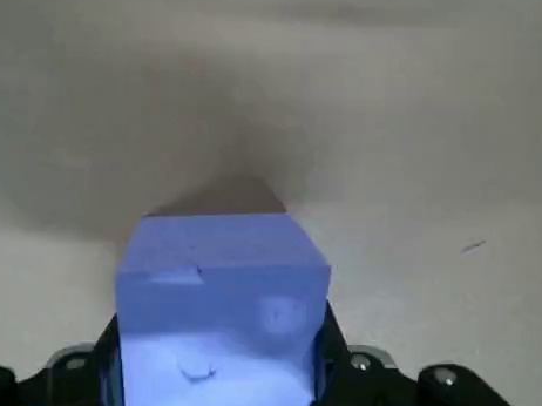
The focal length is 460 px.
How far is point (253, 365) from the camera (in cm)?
12.6
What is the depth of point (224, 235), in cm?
15.3
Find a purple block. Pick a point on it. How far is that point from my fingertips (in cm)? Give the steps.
Where the fingertips would meet: at (230, 313), depth ~ 15.6 cm
Purple block: at (223, 292), depth ~ 12.3 cm
Forward = object depth - fingertip depth = 12.3 - 15.6 = -3.3 cm
Right of the fingertips ~ 0.0 cm
Down from the fingertips ~ -1.7 cm
Total distance = sqrt(forward**2 + right**2 + down**2) = sqrt((-3.3)**2 + 0.0**2 + (-1.7)**2) = 3.7 cm
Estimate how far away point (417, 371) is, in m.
0.202
